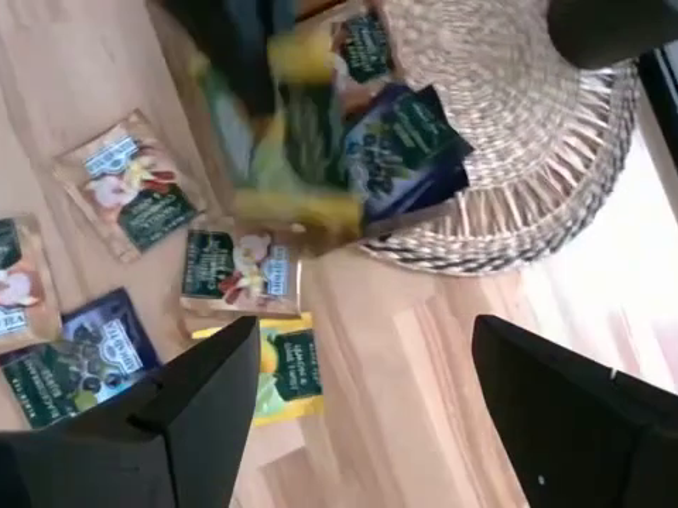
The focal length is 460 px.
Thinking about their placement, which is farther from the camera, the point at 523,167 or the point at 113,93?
the point at 523,167

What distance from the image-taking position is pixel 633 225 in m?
0.403

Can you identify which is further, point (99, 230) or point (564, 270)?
point (564, 270)

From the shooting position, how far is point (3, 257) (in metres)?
0.254

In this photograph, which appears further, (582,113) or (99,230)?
(582,113)

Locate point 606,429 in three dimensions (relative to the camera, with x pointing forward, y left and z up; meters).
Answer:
(0.064, -0.038, -0.025)

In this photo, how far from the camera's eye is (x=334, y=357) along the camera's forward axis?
1.012 ft

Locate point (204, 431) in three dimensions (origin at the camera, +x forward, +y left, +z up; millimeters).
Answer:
(69, 21, -27)

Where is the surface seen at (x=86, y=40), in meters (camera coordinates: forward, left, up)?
(0.286, 0.160, 0.136)

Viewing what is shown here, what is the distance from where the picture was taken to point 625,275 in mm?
393

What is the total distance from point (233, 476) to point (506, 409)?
2.15 inches

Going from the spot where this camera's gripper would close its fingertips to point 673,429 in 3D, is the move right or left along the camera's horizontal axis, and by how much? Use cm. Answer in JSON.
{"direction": "right", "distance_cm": 3.4}

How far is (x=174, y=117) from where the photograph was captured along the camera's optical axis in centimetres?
29.6

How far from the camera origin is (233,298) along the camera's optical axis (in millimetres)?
291

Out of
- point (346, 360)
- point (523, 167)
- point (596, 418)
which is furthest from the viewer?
point (523, 167)

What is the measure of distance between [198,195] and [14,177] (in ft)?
0.343

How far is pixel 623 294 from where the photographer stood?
39.0 cm

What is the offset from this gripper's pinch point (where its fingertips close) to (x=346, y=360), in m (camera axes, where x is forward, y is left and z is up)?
(0.202, 0.004, -0.054)

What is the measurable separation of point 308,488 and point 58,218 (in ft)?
0.750

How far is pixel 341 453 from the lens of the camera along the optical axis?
30.2 centimetres

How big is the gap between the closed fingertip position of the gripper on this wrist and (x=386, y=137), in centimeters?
18.3

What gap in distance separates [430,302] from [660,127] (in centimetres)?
29.4

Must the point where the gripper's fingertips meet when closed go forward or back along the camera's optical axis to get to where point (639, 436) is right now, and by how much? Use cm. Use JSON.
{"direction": "back", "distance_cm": 5.1}

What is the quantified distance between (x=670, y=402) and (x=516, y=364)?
2.5 cm

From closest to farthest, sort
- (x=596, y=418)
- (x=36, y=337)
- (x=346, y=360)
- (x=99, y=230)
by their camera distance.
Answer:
(x=596, y=418) < (x=36, y=337) < (x=99, y=230) < (x=346, y=360)

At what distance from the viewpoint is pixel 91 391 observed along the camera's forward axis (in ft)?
0.848

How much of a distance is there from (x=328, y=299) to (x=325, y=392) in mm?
62
